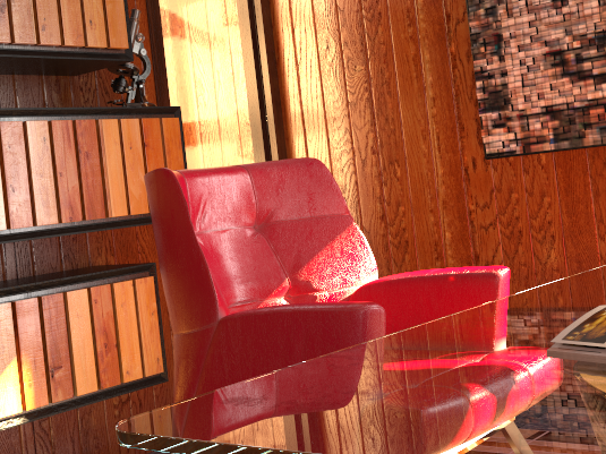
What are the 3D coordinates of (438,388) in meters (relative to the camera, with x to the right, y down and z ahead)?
(0.15, 0.18, 1.17)

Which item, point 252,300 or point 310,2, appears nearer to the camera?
point 252,300

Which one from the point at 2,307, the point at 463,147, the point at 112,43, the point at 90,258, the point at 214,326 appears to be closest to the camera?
the point at 214,326

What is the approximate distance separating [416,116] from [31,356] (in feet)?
5.98

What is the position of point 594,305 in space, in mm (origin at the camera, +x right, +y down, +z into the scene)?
(472, 126, 1710)

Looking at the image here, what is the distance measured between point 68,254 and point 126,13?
835mm

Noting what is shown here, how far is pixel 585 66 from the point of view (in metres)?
3.46

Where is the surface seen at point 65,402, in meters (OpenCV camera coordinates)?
(-0.70, 0.52, 2.96)

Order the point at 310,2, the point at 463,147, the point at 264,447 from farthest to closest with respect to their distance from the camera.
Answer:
the point at 310,2 > the point at 463,147 > the point at 264,447

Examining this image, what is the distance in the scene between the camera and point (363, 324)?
184 centimetres

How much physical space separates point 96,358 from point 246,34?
5.98ft

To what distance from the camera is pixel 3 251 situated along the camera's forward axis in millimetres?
3150

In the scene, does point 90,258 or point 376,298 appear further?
point 90,258

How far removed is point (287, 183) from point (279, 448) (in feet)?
5.18

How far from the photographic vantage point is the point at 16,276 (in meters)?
3.18

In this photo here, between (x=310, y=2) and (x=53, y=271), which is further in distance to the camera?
(x=310, y=2)

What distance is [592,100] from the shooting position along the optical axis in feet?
11.3

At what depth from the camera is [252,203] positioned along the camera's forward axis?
8.14 feet

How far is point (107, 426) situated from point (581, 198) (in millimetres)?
1815

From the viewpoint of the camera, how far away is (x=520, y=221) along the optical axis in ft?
12.2

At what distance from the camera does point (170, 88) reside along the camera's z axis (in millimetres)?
4534

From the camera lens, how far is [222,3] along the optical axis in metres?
4.37

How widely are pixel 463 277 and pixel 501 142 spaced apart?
148 centimetres
